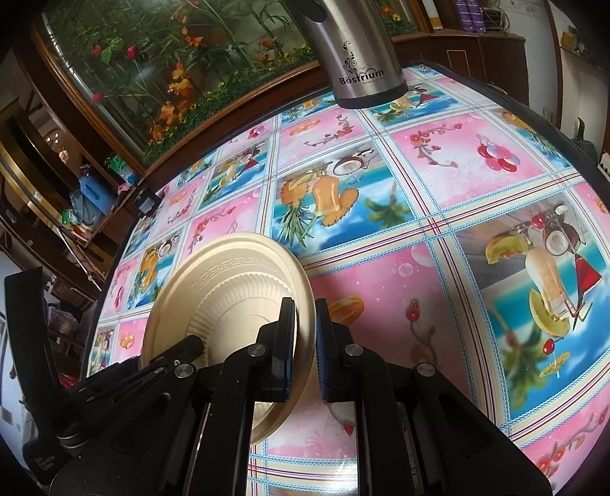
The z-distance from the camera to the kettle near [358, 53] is 224 mm.
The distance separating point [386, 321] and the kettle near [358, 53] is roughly 317 mm.
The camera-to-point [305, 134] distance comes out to 316 mm.
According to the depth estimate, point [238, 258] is 165 mm from the camera.
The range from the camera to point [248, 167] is 337 mm.
